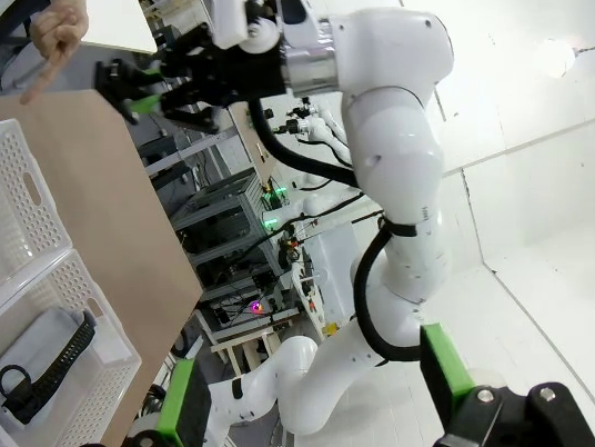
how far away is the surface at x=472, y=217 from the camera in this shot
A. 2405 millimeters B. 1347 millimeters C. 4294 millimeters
C
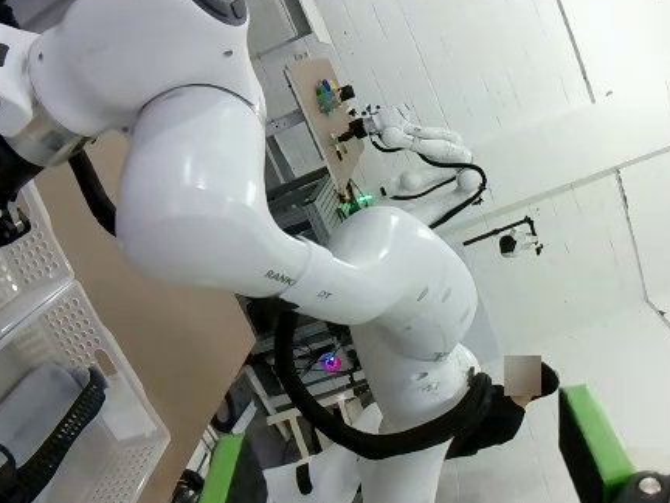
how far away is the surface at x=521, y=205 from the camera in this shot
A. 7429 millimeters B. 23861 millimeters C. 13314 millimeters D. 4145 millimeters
D
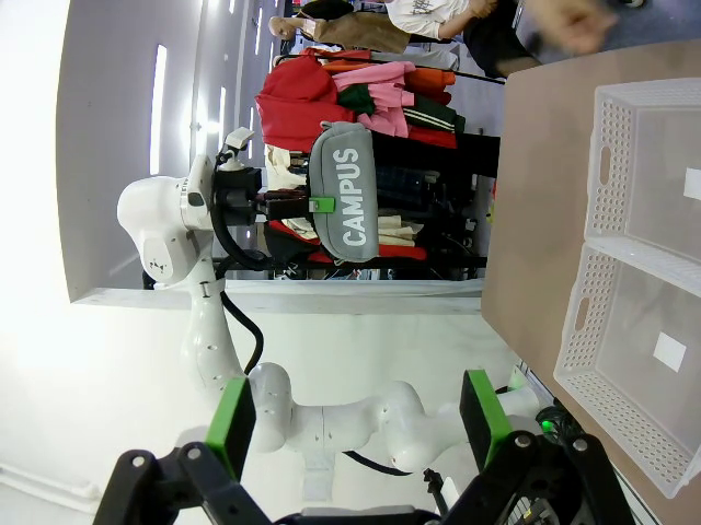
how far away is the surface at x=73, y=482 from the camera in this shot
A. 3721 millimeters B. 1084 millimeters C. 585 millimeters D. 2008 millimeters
D
